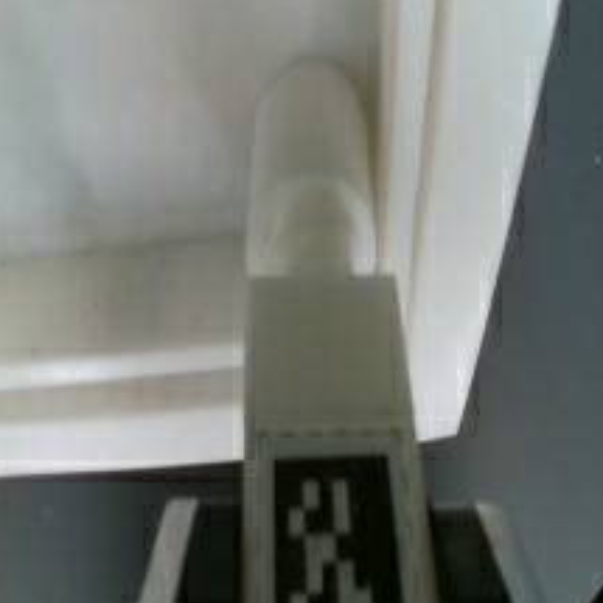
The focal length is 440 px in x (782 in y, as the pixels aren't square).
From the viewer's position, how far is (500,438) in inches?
8.40

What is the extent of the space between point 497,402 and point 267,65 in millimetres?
139

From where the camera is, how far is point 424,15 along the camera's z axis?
8.7 cm

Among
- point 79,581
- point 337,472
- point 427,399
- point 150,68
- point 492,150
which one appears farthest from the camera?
point 79,581

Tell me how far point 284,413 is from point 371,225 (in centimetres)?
3.8

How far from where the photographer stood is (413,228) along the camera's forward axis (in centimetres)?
11.3

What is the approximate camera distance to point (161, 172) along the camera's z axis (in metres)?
0.14

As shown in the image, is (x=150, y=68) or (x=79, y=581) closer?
(x=150, y=68)

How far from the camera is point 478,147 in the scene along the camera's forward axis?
0.10 m

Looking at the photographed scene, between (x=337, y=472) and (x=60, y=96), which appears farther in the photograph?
(x=60, y=96)

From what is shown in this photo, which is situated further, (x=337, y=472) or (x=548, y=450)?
(x=548, y=450)

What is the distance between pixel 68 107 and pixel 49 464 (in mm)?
73

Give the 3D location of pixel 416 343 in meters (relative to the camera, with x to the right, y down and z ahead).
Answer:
(0.034, 0.007, 0.132)

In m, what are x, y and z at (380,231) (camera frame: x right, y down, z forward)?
(0.021, -0.011, 0.119)

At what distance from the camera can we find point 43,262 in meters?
0.15

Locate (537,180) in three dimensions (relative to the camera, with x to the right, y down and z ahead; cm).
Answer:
(7.6, -2.2, 14.3)

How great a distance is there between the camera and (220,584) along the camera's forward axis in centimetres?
7.3

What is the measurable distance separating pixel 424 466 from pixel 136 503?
0.508ft

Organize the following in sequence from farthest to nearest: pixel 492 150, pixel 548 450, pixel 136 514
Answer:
pixel 136 514 → pixel 548 450 → pixel 492 150

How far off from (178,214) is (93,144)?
2.6cm

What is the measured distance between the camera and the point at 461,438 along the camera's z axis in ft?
0.70

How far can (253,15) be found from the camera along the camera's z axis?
0.12 metres

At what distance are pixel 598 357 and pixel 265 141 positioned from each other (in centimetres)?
15.4
